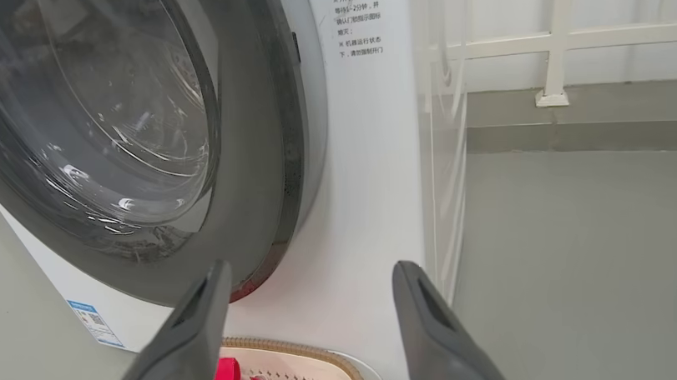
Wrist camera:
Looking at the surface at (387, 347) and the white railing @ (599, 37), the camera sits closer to the surface at (387, 347).
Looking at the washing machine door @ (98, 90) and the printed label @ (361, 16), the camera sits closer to the printed label.
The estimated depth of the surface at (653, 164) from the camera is 95 cm.
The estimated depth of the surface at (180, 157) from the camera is 45 cm.
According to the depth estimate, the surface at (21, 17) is 39 cm from the camera.
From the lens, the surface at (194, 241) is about 39 cm away.
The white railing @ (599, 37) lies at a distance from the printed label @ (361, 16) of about 99 cm.
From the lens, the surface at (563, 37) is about 102 cm away.
